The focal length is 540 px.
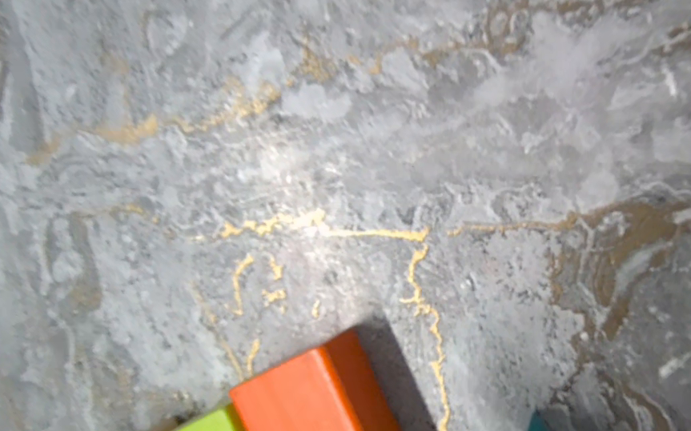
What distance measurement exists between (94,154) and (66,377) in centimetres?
6.1

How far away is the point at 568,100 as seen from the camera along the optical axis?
0.104m

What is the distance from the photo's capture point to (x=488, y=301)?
116mm

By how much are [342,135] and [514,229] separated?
4.4cm

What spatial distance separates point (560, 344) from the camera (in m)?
0.109

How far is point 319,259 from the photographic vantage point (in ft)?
0.442

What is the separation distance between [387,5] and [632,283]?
7.7 cm

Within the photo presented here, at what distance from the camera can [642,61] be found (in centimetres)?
9.7

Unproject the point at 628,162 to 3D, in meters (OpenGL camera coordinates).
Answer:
(0.057, 0.010, -0.099)

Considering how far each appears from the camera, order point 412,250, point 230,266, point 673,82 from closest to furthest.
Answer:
point 673,82
point 412,250
point 230,266

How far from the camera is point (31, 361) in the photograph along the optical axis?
0.595 ft

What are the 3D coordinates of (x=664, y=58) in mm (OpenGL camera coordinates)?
(62, 29, -95)

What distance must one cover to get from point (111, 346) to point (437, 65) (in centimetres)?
11.5

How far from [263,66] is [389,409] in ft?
0.266

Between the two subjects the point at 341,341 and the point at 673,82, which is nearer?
the point at 673,82

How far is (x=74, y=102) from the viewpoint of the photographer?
0.536 ft

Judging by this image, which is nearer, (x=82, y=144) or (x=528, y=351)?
(x=528, y=351)

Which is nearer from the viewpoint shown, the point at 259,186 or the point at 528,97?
the point at 528,97

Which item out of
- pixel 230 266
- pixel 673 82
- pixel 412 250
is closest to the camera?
pixel 673 82

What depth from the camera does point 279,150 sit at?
0.137 meters

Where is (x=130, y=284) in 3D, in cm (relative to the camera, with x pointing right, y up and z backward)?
(-5.3, -1.8, -16.2)

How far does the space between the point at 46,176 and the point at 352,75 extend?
0.304ft

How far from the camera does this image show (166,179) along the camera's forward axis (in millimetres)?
153
